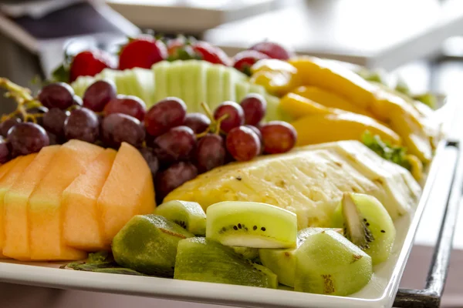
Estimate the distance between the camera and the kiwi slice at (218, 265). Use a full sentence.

The distance from the camera to the kiwi slice at (218, 265) comes out to 16.3 inches.

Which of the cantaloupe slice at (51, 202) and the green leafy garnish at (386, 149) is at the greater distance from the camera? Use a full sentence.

Between the cantaloupe slice at (51, 202) and the green leafy garnish at (386, 149), the one lying at greater depth is the green leafy garnish.

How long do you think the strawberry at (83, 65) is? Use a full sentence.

The longest visible dimension of the strawberry at (83, 65) is 1.9 inches.

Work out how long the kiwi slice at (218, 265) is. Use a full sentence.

The longest side of the kiwi slice at (218, 265) is approximately 1.8 inches.

